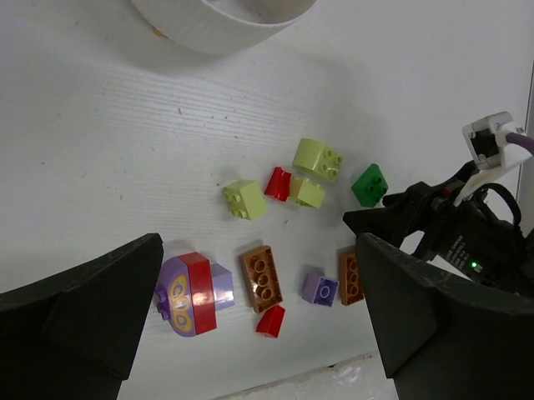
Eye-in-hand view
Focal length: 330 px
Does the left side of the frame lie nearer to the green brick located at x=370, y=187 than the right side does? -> No.
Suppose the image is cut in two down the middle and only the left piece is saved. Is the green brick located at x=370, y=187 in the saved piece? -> No.
